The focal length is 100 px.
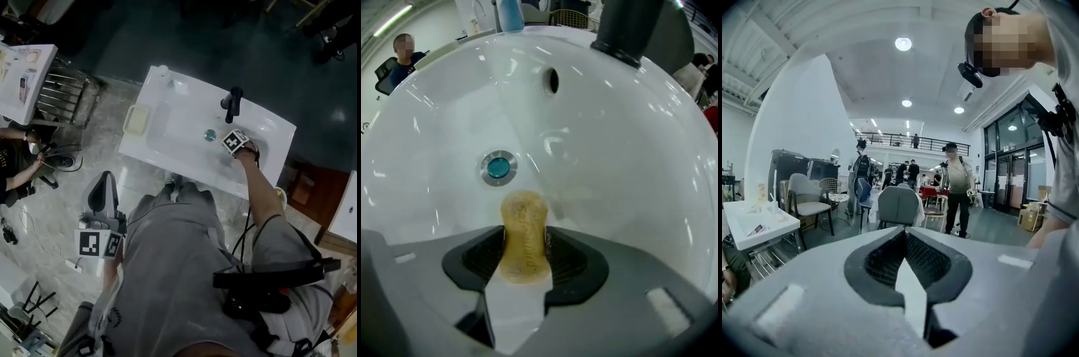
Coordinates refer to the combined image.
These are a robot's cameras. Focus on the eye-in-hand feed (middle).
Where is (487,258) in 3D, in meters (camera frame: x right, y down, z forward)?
(-0.041, 0.067, 0.068)

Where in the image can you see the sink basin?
(629,182)

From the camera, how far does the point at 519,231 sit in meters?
0.09

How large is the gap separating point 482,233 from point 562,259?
0.07m

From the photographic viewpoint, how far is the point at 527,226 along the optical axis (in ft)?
0.30

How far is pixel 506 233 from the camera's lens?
0.308 feet

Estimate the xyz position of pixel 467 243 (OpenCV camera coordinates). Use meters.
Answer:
(-0.049, 0.046, 0.056)

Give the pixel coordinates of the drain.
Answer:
(498, 167)

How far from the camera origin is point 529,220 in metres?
0.10

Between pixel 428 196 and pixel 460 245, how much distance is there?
0.23 metres

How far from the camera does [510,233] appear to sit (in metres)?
0.09

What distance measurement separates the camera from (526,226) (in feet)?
0.30

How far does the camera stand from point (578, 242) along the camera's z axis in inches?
2.67

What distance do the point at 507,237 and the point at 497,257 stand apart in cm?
2.1

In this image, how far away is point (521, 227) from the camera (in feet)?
0.30
